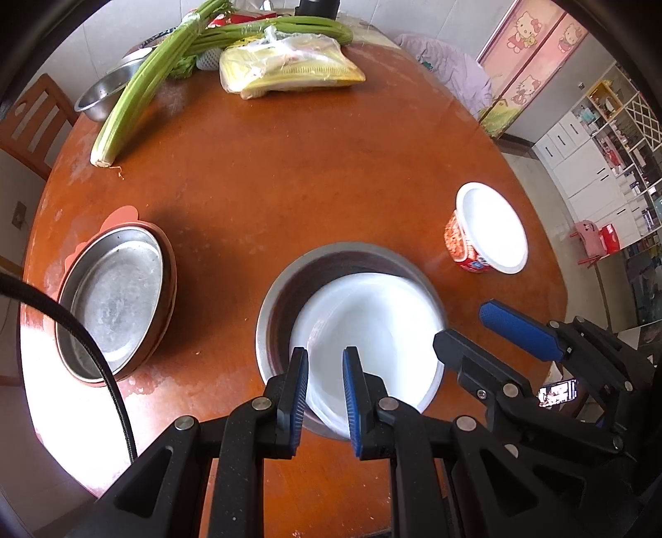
Query: In terms of distance from the camera, does the spot at (252, 376) exceed the spot at (267, 420)? Answer yes or no.
Result: yes
Query: In terms of distance from the camera, does the spot at (416, 128) exceed the spot at (304, 384)? Answer yes or no.
Result: yes
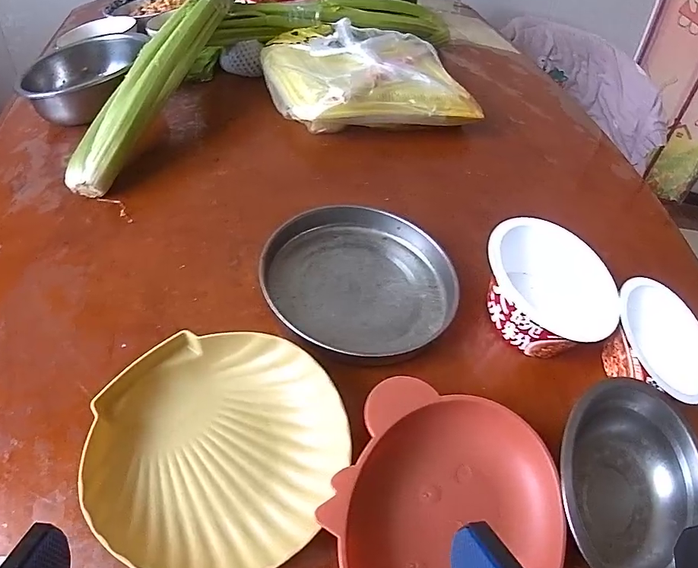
Query: In terms of distance from the camera, does the spot at (77, 154) exceed the spot at (569, 145)? Answer yes or no.
Result: no
Query: In terms of distance from the camera, does the spot at (518, 368) exceed the spot at (296, 562)? Answer yes or no.
Result: yes
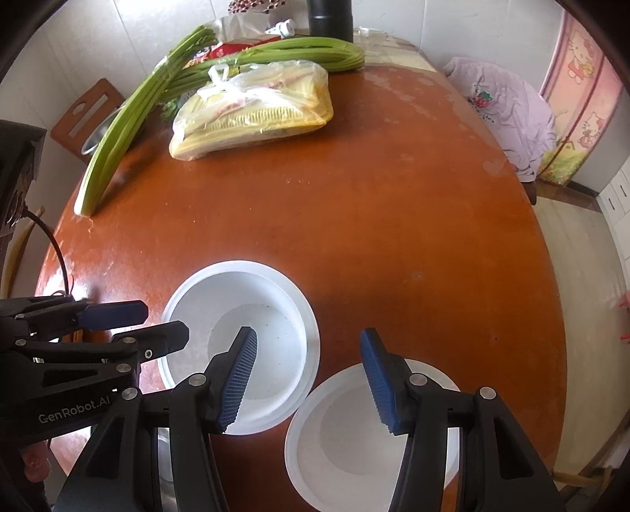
Query: In terms of distance from the camera, does the spot at (139, 203) exceed the spot at (193, 328)? Answer yes or no.
Result: yes
Query: In terms of distance from the camera, does the spot at (162, 250) exceed the spot at (392, 116)? Answer yes or no.
Result: no
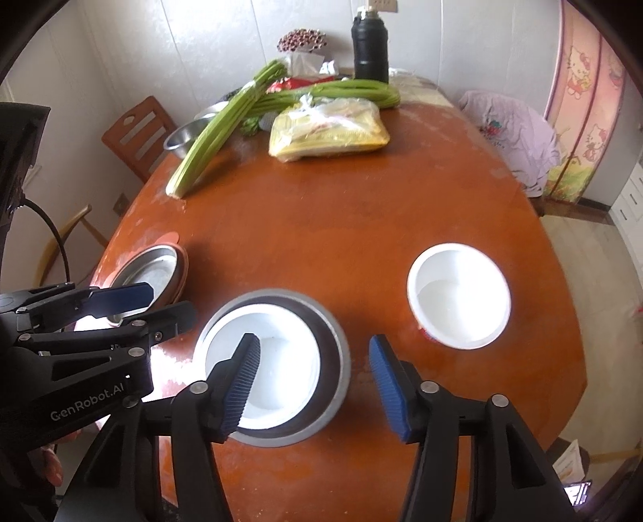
Query: In terms of distance from the camera, does the spot at (302, 435) exceed the spot at (156, 375)? Answer yes or no.
Result: no
Query: In terms of distance from the camera, does the spot at (375, 218) exceed the spot at (372, 331)? Answer yes or no.
Result: yes
